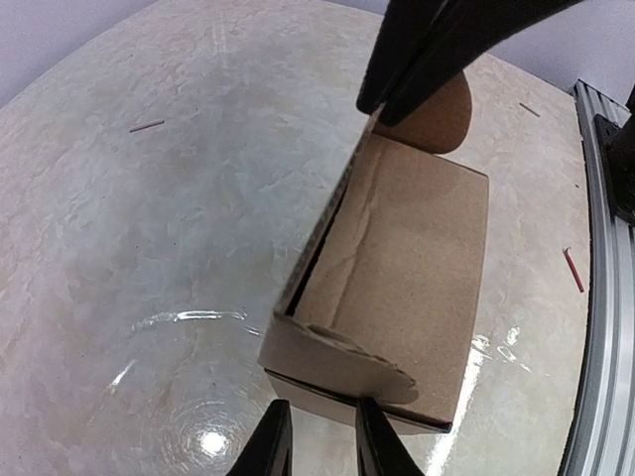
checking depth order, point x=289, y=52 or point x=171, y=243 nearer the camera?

point x=171, y=243

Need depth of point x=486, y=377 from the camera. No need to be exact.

8 in

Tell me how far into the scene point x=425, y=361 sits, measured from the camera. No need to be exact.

4 in

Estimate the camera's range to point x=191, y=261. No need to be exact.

9 in

